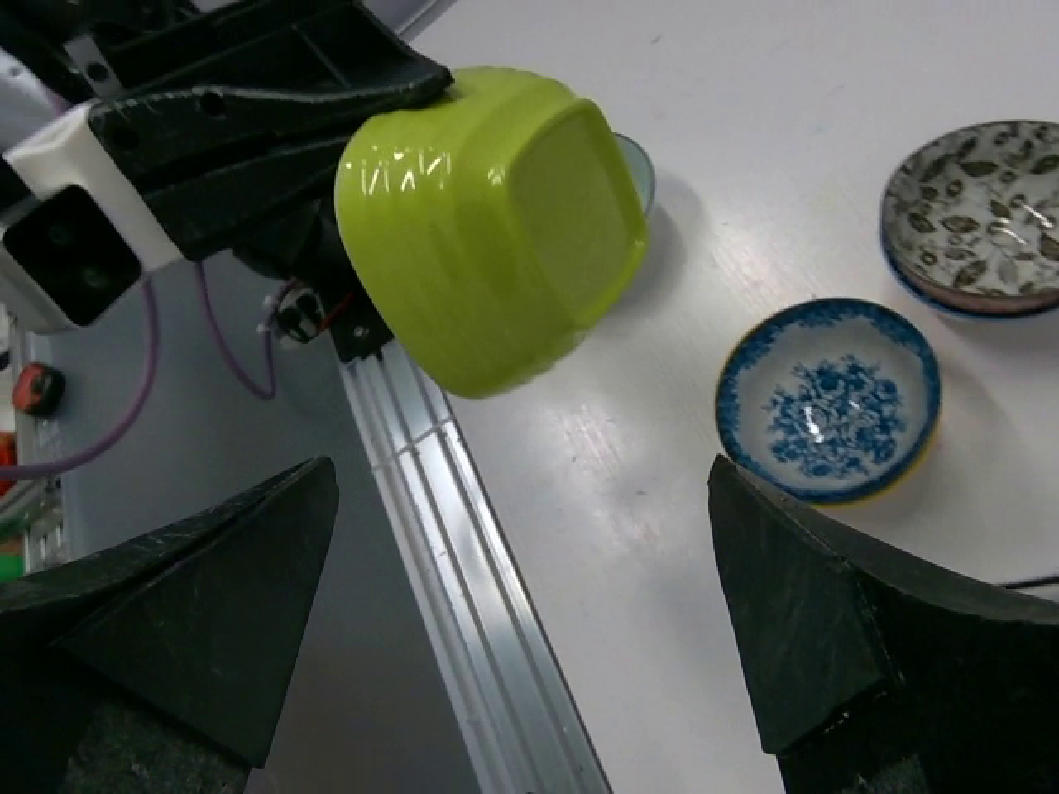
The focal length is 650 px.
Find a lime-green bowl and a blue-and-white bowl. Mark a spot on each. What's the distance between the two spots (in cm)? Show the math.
Lime-green bowl: at (490, 215), depth ≈ 17.2 cm
Blue-and-white bowl: at (829, 389), depth ≈ 39.9 cm
Difference in the image plane ≈ 19.6 cm
Depth difference = 39.9 − 17.2 = 22.7 cm
Straight-line distance = √(difference in the image plane² + depth difference²) = √(19.6² + 22.7²) = 30.0 cm
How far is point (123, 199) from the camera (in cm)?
23.3
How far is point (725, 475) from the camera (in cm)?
13.6
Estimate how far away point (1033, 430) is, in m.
0.366
